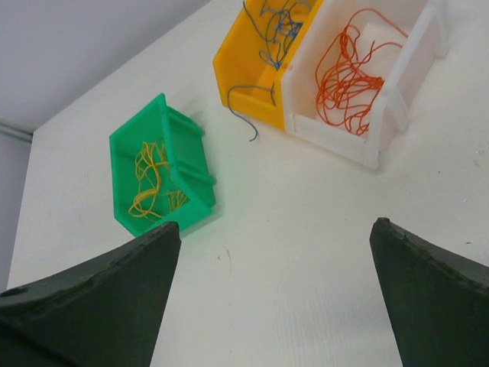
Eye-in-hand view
What forward distance along the gripper's pointing direction separates the fingertips from the green plastic bin near x=186, y=175? Reply in plain English. The approach-axis offset between the TCP and the green plastic bin near x=186, y=175 is 19 cm.
How far in front of the end effector tip, along its axis, is the yellow bin near x=251, y=61? Reply in plain English. Along the tool axis, the yellow bin near x=251, y=61 sits beyond the tool tip by 33 cm.
does the tool need to go right to center on the yellow bin near x=251, y=61
True or false? False
